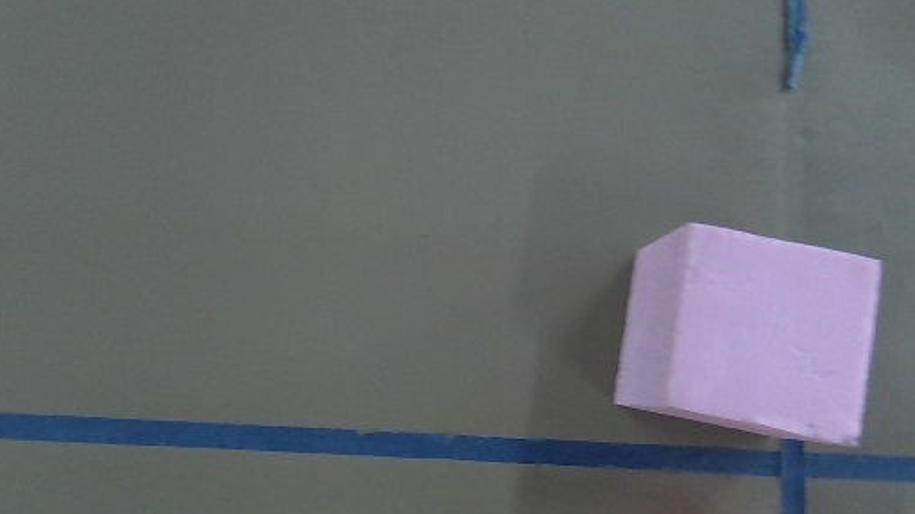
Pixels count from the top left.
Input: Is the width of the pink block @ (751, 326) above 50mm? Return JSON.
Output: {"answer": true}
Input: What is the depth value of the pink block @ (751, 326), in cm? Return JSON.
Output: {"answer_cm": 26.4}
